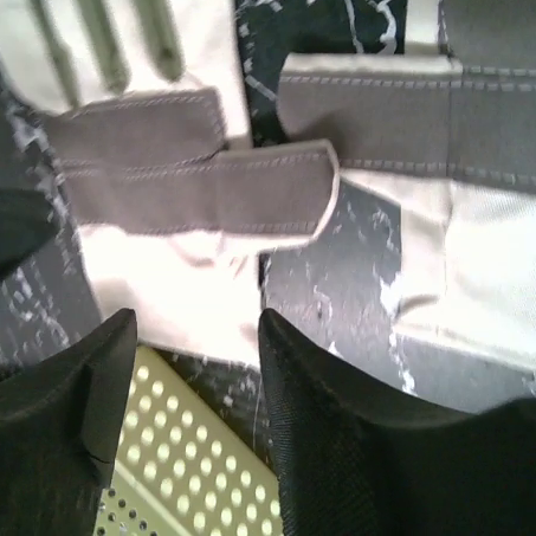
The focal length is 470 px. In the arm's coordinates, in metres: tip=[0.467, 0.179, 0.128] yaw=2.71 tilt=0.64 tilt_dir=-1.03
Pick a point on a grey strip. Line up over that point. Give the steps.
Grey strip: pixel (510, 21)
Going straight down, the gripper lands at: (290, 228)
Error right in the image ≈ 0.061 m
Error up in the image ≈ 0.084 m
Image right, in the arm's axes = (cos(yaw), sin(yaw)) = (cos(2.71), sin(2.71)) = (-0.908, 0.418)
Image up, in the arm's axes = (-sin(yaw), cos(yaw)) = (-0.418, -0.908)
Move = error right × image right + error up × image up = 0.061 × (-0.908, 0.418) + 0.084 × (-0.418, -0.908) = (-0.090, -0.051) m
Goal = tip + move = (0.467, 0.179) + (-0.090, -0.051) = (0.377, 0.128) m
Distance to move = √((-0.090)² + (-0.051)²) = 0.103 m
Lined up already (within 0.02 m)? 0.103 ≥ 0.02, so no
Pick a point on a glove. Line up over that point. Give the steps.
Glove: pixel (124, 57)
Going straight down, the gripper lands at: (290, 228)
Error right in the image ≈ -0.095 m
Error up in the image ≈ 0.064 m
Image right, in the arm's axes = (cos(yaw), sin(yaw)) = (cos(2.71), sin(2.71)) = (-0.908, 0.418)
Image up, in the arm's axes = (-sin(yaw), cos(yaw)) = (-0.418, -0.908)
Move = error right × image right + error up × image up = -0.095 × (-0.908, 0.418) + 0.064 × (-0.418, -0.908) = (0.060, -0.098) m
Goal = tip + move = (0.467, 0.179) + (0.060, -0.098) = (0.527, 0.081) m
Distance to move = √(0.060² + (-0.098)²) = 0.115 m
Lined up already (within 0.02 m)? 0.115 ≥ 0.02, so no
